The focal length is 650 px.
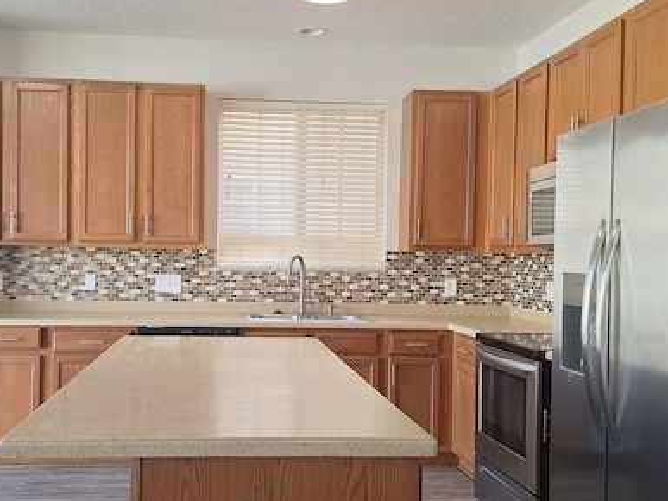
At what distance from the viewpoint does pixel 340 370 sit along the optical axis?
7.43ft

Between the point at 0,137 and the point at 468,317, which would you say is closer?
the point at 0,137

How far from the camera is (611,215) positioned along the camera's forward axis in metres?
2.25

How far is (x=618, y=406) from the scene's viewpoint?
215 centimetres

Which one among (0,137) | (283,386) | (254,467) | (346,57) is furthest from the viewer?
(346,57)

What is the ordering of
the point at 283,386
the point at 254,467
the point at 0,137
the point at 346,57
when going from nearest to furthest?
the point at 254,467
the point at 283,386
the point at 0,137
the point at 346,57

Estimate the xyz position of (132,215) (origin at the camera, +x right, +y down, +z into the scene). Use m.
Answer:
(-1.34, -0.23, 4.16)

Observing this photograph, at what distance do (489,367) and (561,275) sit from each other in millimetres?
1134

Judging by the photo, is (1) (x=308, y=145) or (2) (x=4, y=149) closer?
(2) (x=4, y=149)

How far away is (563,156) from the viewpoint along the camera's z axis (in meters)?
2.58

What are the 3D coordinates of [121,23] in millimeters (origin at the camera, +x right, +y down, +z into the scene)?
(-1411, -1506, 4177)

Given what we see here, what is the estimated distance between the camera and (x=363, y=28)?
4360 mm

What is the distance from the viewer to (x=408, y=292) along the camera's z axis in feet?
15.9

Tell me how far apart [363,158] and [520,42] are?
53.4 inches

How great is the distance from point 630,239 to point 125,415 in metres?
1.62

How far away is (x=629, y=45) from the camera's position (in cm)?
299

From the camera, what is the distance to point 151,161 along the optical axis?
4183 millimetres

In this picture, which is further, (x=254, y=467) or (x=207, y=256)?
(x=207, y=256)

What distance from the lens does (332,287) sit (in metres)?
4.76

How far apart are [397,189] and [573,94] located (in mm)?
1606

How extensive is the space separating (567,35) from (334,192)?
1.81 meters

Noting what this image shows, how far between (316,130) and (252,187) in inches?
25.0

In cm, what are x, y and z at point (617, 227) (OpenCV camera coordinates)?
(91, -7, 221)
